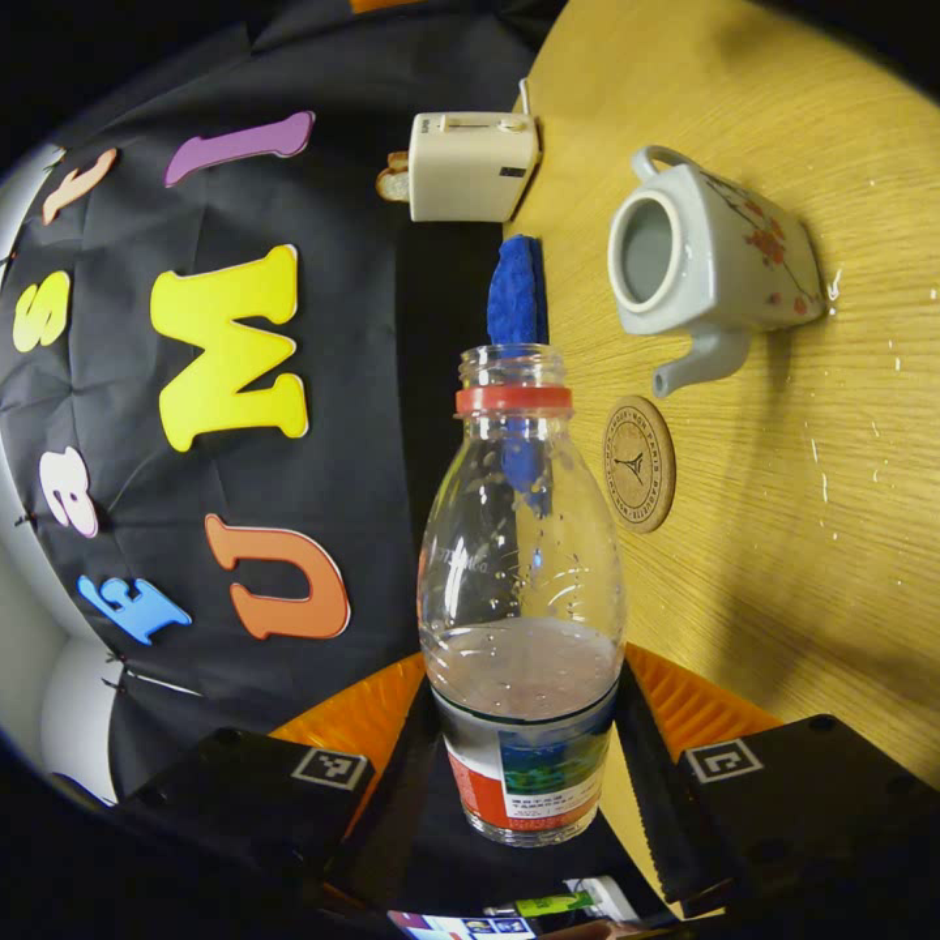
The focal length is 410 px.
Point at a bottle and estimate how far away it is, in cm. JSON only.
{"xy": [517, 565], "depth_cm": 9.5}
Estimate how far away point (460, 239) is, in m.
0.543
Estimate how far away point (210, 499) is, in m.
0.568
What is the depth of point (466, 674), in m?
0.095
